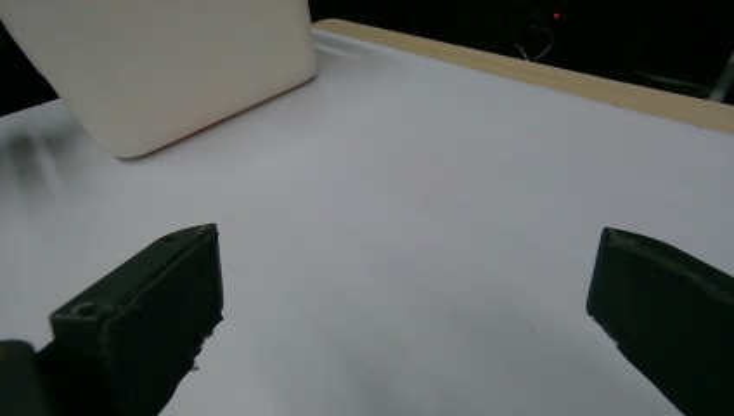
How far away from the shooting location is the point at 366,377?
0.177 meters

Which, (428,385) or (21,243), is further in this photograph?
(21,243)

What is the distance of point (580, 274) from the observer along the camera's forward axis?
203 mm

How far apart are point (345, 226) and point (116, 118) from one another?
22.6 centimetres

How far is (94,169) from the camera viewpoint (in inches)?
13.82

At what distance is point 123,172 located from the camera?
34.0 centimetres

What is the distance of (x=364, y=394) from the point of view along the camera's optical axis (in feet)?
0.564

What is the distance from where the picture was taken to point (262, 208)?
0.914 feet

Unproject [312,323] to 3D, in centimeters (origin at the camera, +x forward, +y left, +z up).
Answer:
(20.2, 2.8, -6.1)

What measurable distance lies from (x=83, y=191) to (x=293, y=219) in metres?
0.206

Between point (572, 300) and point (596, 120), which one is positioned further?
point (596, 120)

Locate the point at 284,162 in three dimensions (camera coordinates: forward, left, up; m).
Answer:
(0.320, 0.069, 0.040)

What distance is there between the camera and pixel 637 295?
74 mm

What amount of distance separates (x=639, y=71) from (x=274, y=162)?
1917 millimetres

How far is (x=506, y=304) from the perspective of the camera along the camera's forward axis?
195mm

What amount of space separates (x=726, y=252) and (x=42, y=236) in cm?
45.2

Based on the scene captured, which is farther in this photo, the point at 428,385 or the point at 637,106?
the point at 637,106
